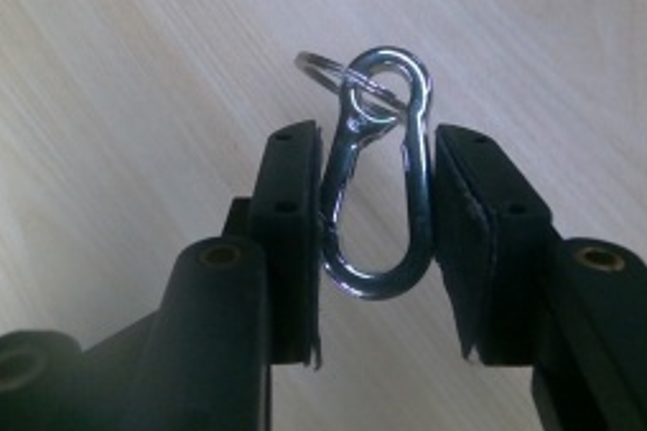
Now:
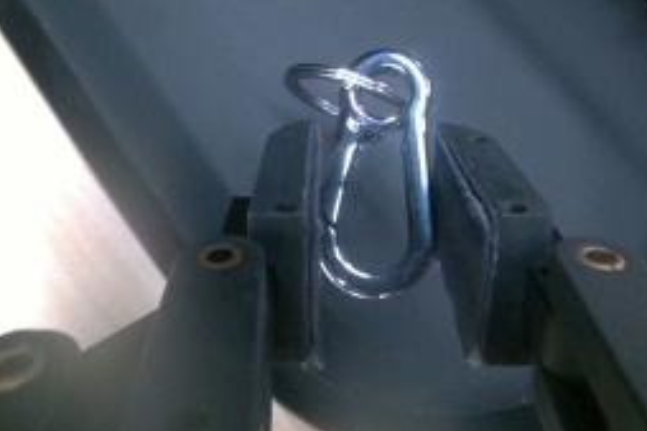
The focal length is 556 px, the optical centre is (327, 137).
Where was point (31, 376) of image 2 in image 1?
on the gripper
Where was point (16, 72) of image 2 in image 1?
out of view
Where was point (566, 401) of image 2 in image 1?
on the gripper
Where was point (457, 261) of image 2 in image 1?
on the gripper
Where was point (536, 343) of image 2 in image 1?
on the gripper
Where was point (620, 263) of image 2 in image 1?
on the gripper
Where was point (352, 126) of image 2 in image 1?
moved
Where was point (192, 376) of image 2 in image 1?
on the gripper
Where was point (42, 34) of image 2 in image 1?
out of view
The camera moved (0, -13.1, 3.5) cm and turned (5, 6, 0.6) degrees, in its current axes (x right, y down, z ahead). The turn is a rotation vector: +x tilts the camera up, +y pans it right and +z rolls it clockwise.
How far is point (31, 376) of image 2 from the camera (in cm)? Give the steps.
Match in image 1: it moves with the camera, so can't triangulate
Depth ≈ 5.6 cm
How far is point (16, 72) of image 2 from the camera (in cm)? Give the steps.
Match in image 1: out of view, so can't triangulate
Depth ≈ 15.3 cm
